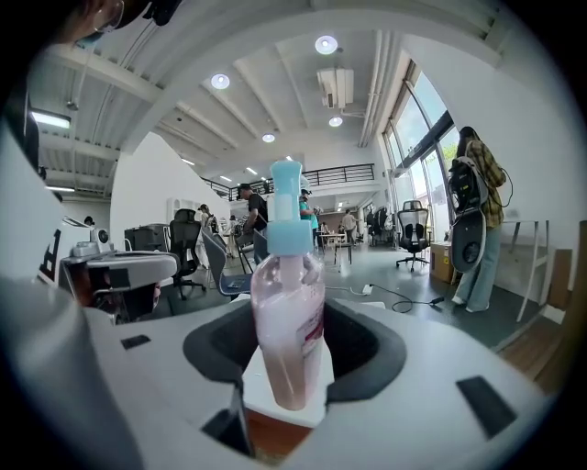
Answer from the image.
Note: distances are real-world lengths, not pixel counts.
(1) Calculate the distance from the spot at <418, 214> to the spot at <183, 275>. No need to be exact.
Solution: I get 3.5 m.
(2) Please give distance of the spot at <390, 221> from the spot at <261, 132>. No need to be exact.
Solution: approx 7.0 m
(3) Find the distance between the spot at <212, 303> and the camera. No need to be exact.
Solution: That's 1.4 m.
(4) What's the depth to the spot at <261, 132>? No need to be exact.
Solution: Approximately 6.0 m.
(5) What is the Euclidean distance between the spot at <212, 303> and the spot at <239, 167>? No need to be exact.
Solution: Straight line: 7.6 m.
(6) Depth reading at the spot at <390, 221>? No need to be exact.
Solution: Roughly 3.9 m from the viewpoint.
